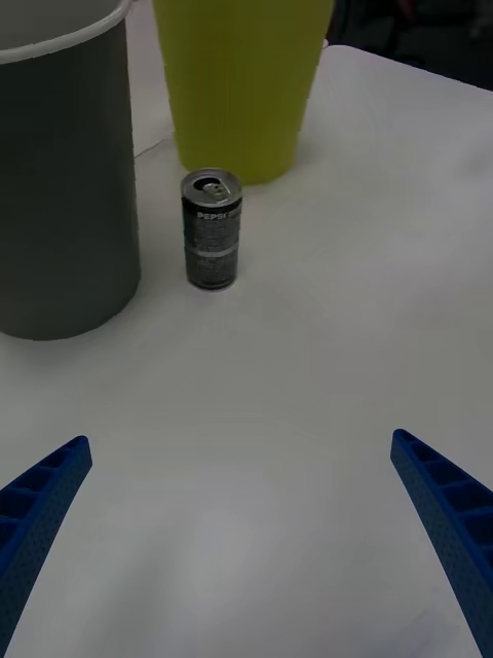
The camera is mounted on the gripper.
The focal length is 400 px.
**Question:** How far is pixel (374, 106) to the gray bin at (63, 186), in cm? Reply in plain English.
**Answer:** I'd say 59.6 centimetres.

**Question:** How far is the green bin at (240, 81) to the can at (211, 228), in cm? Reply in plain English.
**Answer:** I'd say 17.8 centimetres.

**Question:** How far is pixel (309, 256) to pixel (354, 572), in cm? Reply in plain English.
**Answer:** I'd say 29.9 centimetres.

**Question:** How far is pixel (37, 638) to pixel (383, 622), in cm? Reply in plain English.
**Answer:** I'd say 21.1 centimetres.

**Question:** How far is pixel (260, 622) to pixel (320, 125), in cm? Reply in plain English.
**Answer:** I'd say 62.3 centimetres.

